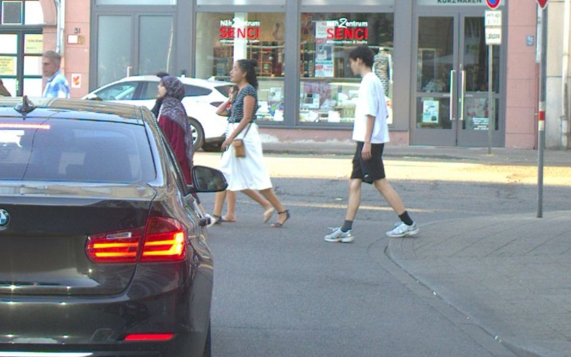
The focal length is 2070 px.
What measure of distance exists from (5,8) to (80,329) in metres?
38.6

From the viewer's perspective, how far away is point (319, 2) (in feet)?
144

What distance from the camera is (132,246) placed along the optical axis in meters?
8.56

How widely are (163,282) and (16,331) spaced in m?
0.64

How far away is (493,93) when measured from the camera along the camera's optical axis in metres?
42.8

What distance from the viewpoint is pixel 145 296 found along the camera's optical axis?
336 inches

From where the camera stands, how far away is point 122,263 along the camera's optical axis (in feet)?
28.1

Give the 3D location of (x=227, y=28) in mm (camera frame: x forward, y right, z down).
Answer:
(46427, -1300, -3338)

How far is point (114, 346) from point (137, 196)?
0.71 meters

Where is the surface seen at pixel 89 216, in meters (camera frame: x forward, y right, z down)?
(8.51, -0.81, 0.16)

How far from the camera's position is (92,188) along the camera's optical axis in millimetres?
8737

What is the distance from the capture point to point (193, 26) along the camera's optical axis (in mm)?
44780

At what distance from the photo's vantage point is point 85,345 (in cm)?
842

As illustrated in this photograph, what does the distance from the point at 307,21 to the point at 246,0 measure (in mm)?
1498

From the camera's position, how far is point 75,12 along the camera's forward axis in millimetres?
45578

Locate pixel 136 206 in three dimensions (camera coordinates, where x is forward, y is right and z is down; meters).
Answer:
(8.65, -0.62, 0.12)
